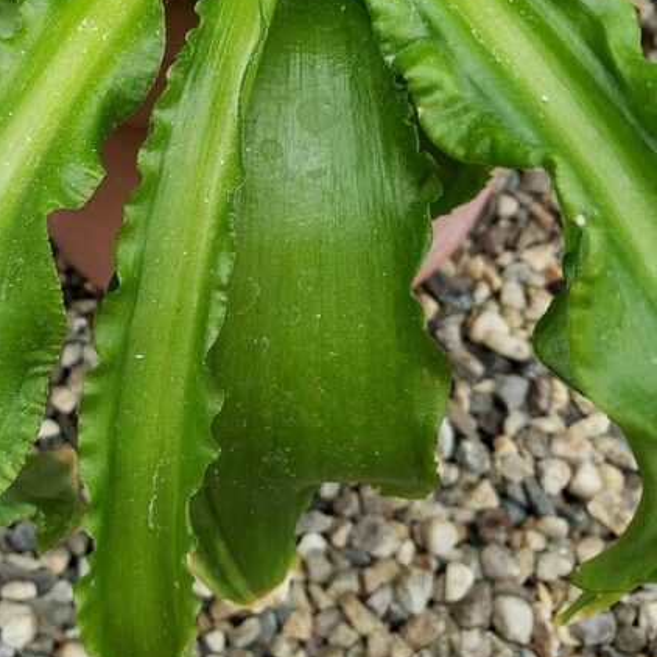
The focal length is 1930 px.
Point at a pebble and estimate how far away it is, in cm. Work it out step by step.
Location: (498, 337)
Edges: (474, 319), (530, 357)
Size in the image = sqrt((530 - 474)^2 + (357 - 319)^2) = 68 px
Real size: about 2.6 cm
Distance = focal length * real size / size in the image = 1930 * 2.6 / 68 = 73.8 cm
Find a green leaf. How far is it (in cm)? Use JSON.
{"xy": [318, 293], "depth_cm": 50.9}
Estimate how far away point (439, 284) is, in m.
0.753
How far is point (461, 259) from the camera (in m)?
0.763
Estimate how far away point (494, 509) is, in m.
0.693
